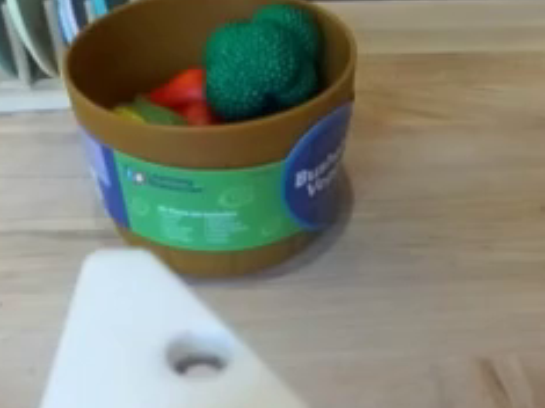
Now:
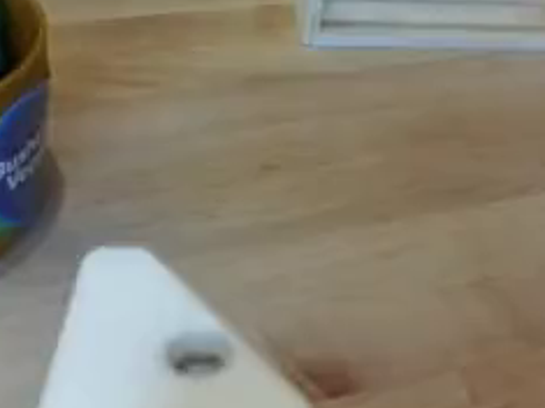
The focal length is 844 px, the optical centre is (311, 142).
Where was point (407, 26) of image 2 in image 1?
out of view
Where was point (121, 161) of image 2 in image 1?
[407, 184]
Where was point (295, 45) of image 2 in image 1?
out of view
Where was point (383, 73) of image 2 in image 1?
out of view
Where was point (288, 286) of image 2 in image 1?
out of view
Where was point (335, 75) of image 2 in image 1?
out of view
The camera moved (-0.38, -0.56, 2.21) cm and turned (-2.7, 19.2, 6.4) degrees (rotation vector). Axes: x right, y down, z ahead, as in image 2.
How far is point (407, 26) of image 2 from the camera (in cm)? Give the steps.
In image 1: out of view, so can't triangulate
Estimated depth ≈ 56.9 cm
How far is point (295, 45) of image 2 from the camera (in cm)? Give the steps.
In image 1: out of view, so can't triangulate
Estimated depth ≈ 55.5 cm
